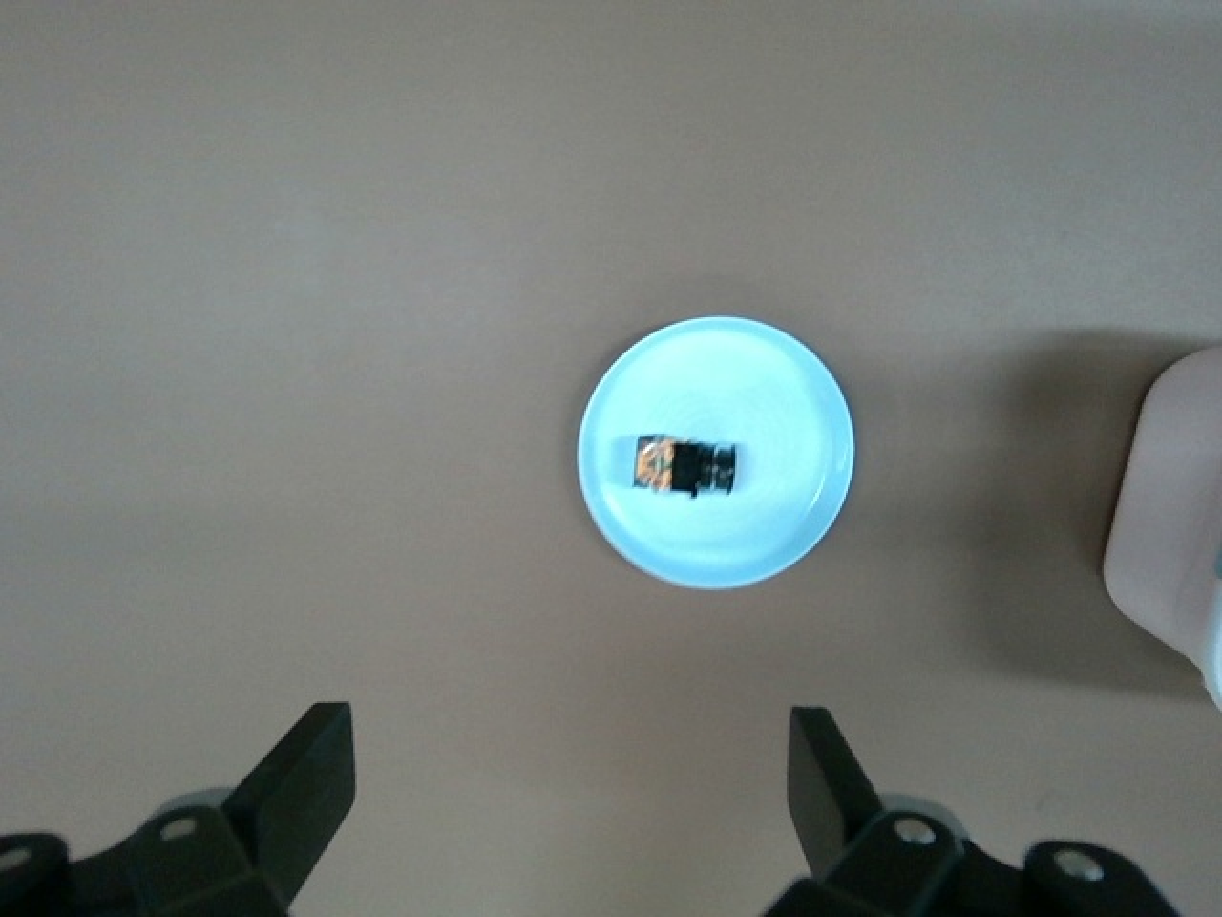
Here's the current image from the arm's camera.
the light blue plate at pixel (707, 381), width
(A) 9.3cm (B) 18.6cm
B
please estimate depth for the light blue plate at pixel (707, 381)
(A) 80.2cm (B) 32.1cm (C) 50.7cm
C
